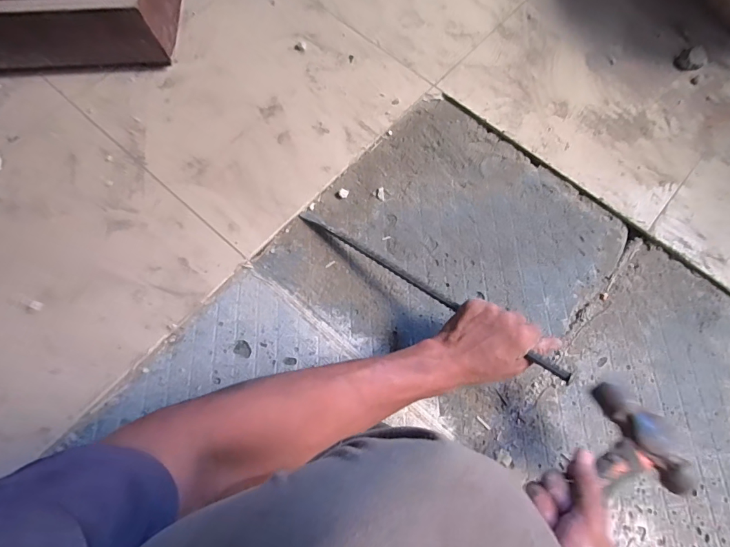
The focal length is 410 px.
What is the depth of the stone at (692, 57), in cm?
68.5
